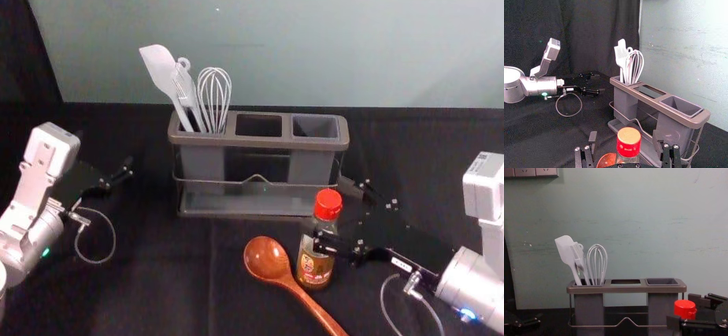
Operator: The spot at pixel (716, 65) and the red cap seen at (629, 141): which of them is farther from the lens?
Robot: the spot at pixel (716, 65)
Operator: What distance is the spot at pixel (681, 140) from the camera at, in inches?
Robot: approximately 9.6in
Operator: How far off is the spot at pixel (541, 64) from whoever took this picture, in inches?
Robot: approximately 14.1in
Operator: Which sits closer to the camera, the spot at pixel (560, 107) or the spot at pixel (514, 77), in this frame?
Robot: the spot at pixel (514, 77)
